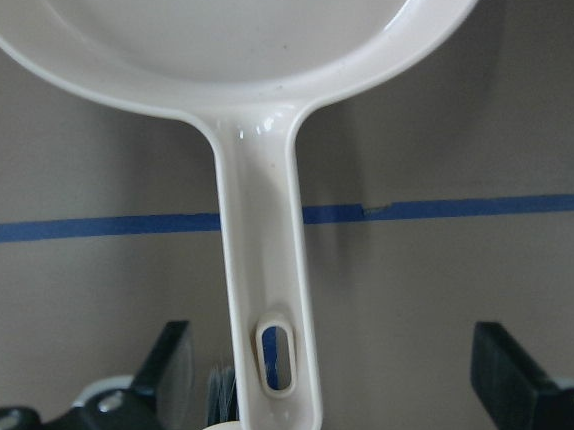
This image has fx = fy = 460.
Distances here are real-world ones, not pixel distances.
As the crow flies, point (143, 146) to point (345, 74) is 4.3 inches.
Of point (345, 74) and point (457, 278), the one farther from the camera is point (457, 278).
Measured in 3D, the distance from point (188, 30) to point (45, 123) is 3.4 inches.
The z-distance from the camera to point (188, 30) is 9.1 inches.
